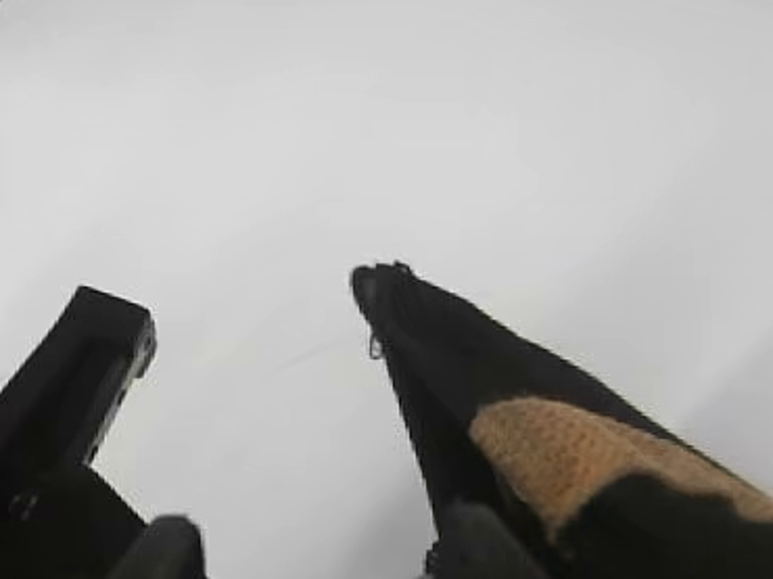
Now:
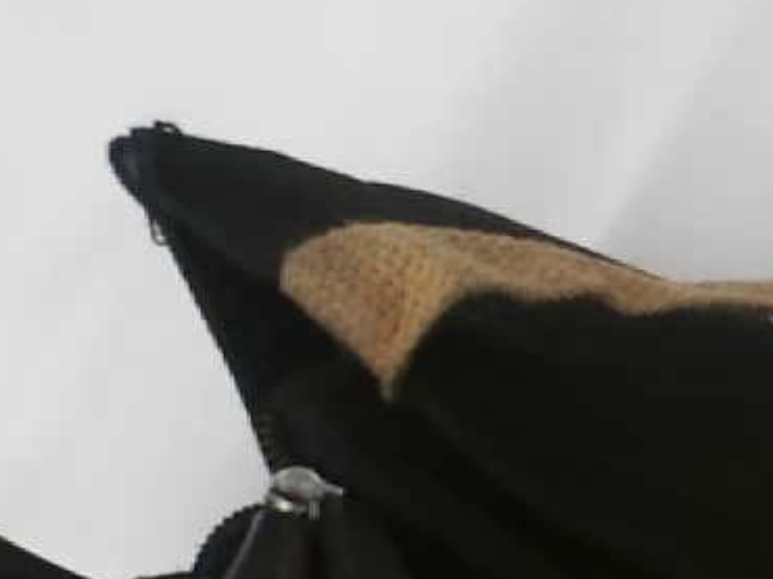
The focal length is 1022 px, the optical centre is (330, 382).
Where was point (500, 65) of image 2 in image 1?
[611, 268]
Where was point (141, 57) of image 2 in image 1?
[281, 178]
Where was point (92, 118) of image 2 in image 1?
[223, 219]
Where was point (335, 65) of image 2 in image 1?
[459, 230]
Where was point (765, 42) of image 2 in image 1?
out of view
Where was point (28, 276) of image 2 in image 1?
hidden
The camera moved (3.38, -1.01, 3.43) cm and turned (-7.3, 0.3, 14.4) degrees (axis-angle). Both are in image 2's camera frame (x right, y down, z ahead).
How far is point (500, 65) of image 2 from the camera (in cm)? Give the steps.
Match in image 1: (611, 268)
Lens distortion: small
With the camera's turn undone = (611, 268) rotated by (7.3, -0.3, -14.4) degrees = (558, 67)
Parallax in x = 558 - 500 = 58 px
Pixels from centre = 558 - 330 = 228 px
Depth = (focal length * move right - pixels from centre * move ahead) / parallax = (1022 * 3.38 - 228 * 3.43) / 58 = (3454.36 - 782.04) / 58 = 2672.32 / 58 = 46.1 cm
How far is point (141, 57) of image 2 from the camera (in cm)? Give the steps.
Match in image 1: (281, 178)
Lens distortion: small
With the camera's turn undone = (281, 178) rotated by (7.3, -0.3, -14.4) degrees = (206, 60)
Parallax in x = 206 - 141 = 65 px
Pixels from centre = 206 - 330 = -124 px
Depth = (focal length * move right - pixels from centre * move ahead) / parallax = (1022 * 3.38 - (-124) * 3.43) / 65 = (3454.36 - (-425.32)) / 65 = 3879.68 / 65 = 59.7 cm
